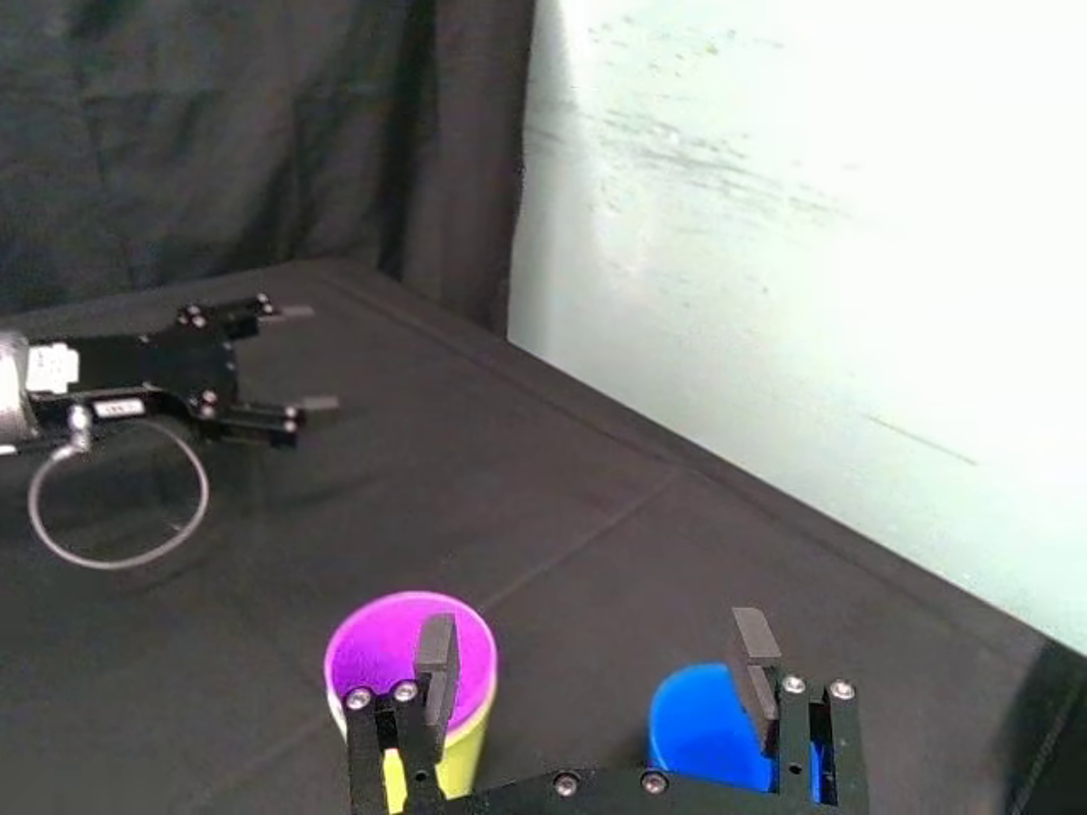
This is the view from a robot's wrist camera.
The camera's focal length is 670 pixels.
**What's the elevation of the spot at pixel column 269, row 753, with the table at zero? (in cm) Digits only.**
0.0

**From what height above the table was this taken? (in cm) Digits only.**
30.9

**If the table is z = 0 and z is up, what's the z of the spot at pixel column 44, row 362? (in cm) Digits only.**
13.1

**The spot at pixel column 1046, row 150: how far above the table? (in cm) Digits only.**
23.5

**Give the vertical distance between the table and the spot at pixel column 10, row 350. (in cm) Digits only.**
14.3

